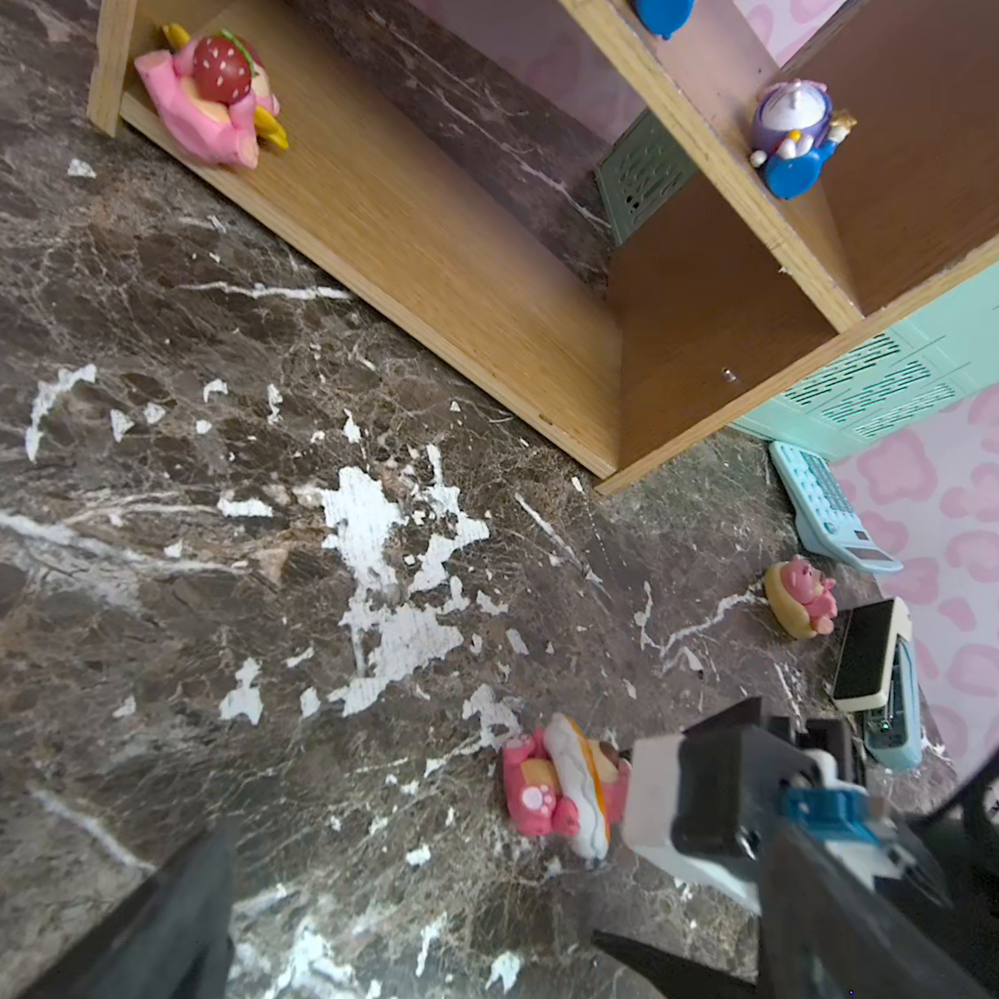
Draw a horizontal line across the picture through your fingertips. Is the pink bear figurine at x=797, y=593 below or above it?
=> above
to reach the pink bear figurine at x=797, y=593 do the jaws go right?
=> yep
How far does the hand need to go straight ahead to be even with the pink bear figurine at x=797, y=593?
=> 33.3 centimetres
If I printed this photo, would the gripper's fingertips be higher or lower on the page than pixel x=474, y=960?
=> higher
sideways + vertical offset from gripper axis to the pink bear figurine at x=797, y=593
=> 23.7 centimetres to the right and 17.1 centimetres down
